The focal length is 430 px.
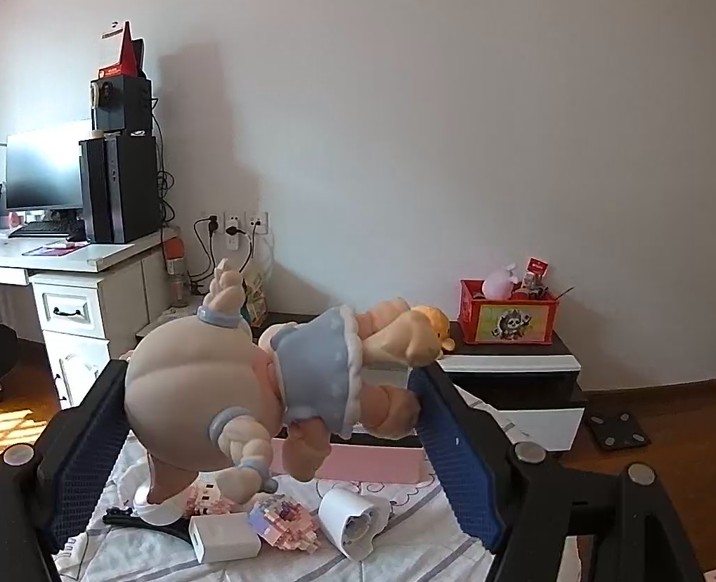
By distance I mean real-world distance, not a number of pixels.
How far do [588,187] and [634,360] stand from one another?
0.817 m

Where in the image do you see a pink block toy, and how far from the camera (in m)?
(286, 526), 0.307 m

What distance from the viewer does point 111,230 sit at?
1.277 m

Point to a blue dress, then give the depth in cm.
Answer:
[320, 369], 10.1 cm

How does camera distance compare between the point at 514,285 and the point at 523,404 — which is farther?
the point at 514,285

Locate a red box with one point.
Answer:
(507,319)

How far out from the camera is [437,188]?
1.515 meters

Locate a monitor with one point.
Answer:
(47, 168)

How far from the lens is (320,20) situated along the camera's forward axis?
135.7 cm

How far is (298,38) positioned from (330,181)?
55.2 centimetres

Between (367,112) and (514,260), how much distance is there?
2.524 feet

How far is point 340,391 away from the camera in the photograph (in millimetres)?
99

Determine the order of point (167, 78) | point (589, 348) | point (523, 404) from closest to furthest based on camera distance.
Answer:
point (523, 404), point (167, 78), point (589, 348)

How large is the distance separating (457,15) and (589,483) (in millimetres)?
1659

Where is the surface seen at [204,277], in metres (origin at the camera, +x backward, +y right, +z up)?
(-1.626, -0.601, 0.047)

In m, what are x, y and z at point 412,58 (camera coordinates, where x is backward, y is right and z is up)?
(-1.389, 0.226, 0.815)

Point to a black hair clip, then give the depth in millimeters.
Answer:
[135, 521], 307 millimeters

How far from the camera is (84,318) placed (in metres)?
1.139

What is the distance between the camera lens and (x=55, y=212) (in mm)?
1556

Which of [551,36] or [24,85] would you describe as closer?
[551,36]

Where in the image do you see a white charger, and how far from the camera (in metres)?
[226,537], 0.294 metres

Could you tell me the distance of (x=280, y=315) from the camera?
163.7 cm

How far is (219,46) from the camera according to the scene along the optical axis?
1391 mm
